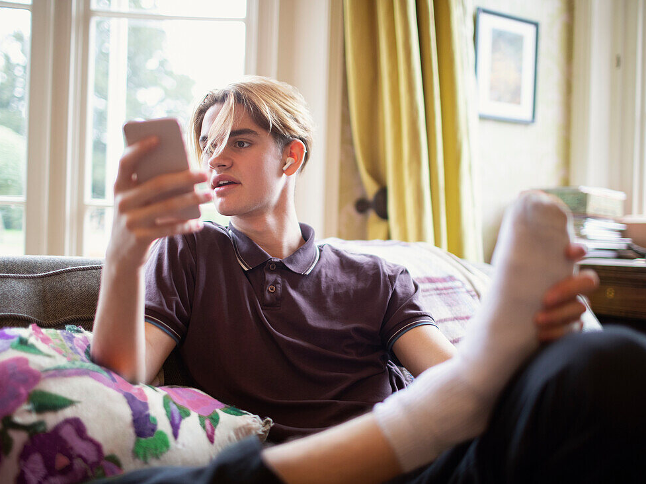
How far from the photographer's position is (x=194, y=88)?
2008mm

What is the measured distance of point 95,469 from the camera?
0.63 meters

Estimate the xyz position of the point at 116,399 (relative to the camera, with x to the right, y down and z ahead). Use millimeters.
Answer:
(-270, 205, 682)

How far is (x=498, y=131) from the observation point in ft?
7.26

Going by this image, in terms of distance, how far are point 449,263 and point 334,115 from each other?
775mm

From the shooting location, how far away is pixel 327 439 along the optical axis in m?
0.58

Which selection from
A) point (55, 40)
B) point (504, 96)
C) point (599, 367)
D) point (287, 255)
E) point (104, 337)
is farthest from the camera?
point (504, 96)

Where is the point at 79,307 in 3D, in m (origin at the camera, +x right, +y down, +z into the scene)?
(-0.45, 0.12, 0.96)

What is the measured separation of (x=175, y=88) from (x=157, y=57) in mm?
129

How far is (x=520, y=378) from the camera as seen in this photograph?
58 cm

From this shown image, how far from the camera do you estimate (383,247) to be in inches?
56.2

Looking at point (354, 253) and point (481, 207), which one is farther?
point (481, 207)

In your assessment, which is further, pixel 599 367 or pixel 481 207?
pixel 481 207

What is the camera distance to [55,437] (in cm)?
62

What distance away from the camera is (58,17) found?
73.3 inches

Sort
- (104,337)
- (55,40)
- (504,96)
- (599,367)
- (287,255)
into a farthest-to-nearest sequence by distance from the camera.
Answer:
(504,96)
(55,40)
(287,255)
(104,337)
(599,367)

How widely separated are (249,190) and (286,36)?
113cm

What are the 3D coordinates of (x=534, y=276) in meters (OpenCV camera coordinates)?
(0.24, 0.04, 0.58)

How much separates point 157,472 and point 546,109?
229 cm

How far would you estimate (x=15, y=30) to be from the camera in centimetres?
184

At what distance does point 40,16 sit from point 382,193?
135 cm

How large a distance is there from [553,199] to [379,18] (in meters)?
1.45

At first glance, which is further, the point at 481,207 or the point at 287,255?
the point at 481,207
